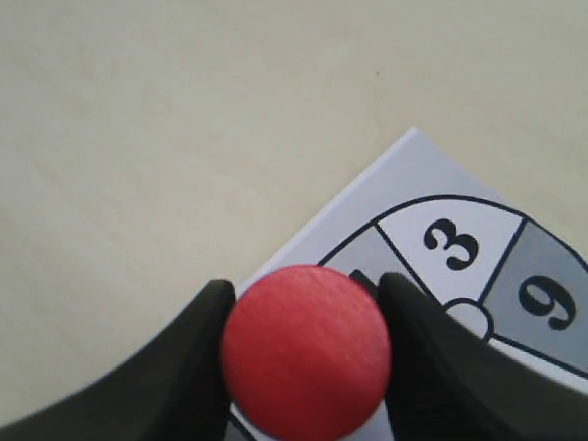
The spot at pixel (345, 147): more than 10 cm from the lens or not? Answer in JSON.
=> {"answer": true}
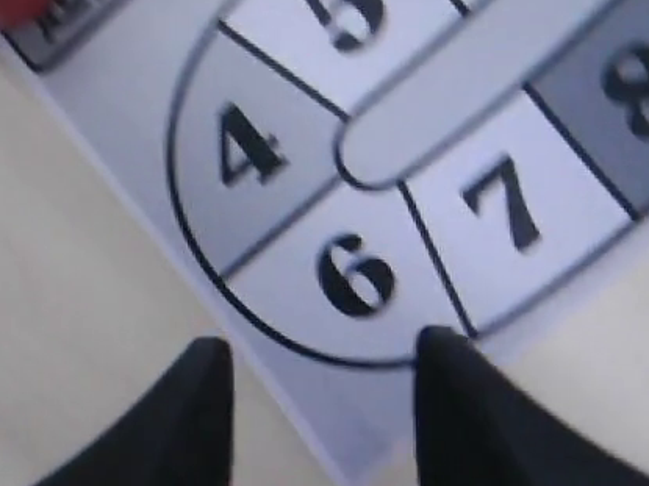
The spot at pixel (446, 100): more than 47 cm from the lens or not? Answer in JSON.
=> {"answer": false}
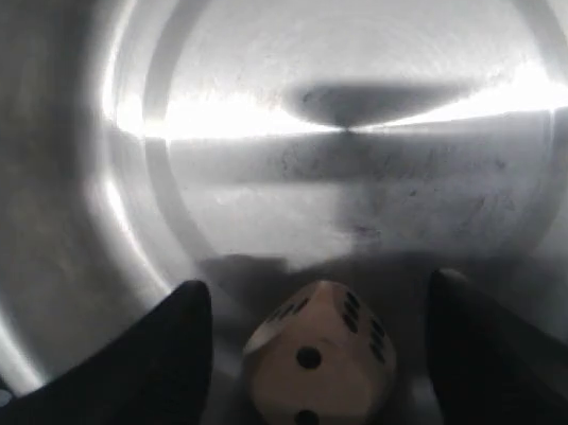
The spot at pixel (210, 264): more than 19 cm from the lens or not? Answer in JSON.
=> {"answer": false}
